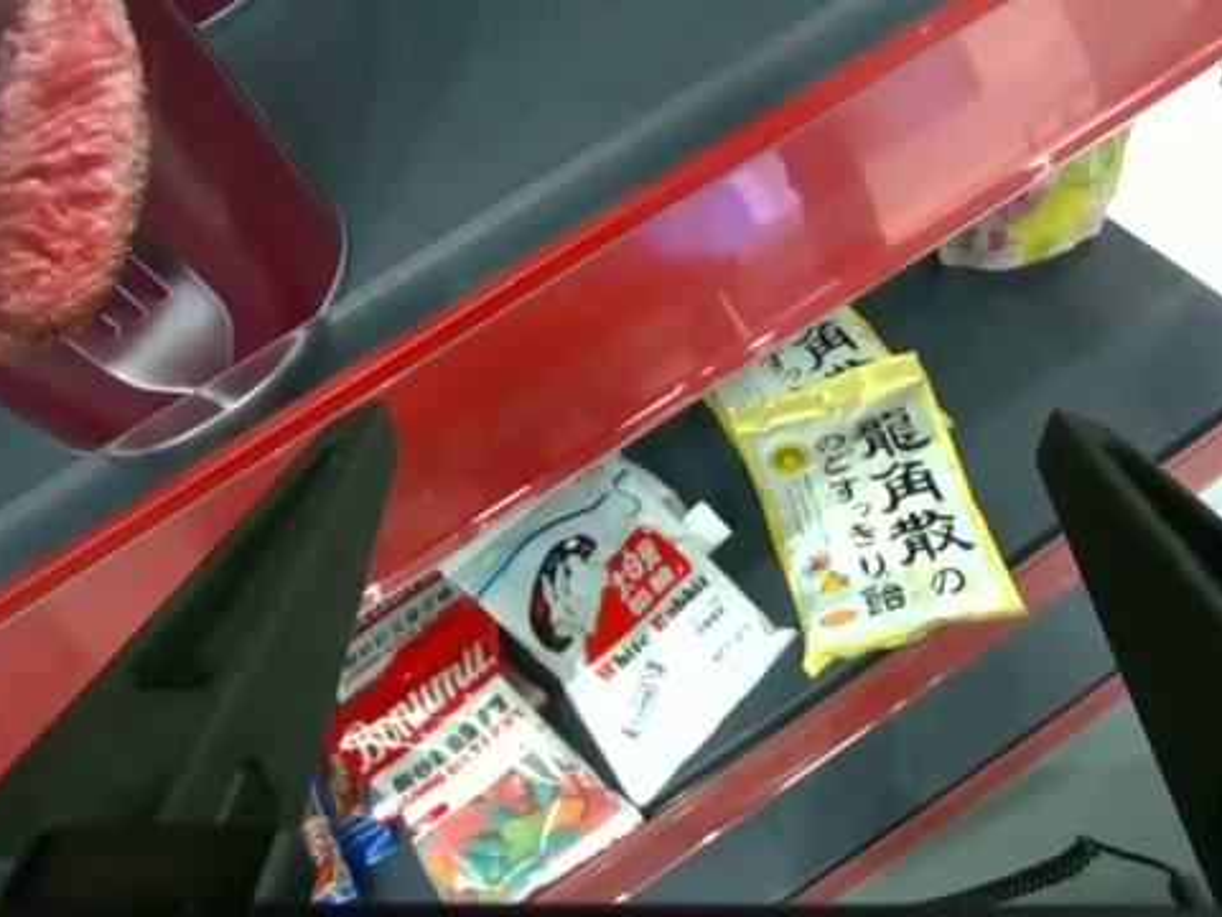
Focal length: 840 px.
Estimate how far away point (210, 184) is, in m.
0.121
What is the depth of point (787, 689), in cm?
50.0
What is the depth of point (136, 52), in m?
0.105
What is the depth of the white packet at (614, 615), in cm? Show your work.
Real span ≈ 12.1 cm
Edge pixels: (554, 674), (697, 536)
Span in the image = √((697 - 554)² + (674 - 536)²) = 199 px
Depth = focal length · real span / span in the image = 840 · 12.1 / 199 = 51.1 cm
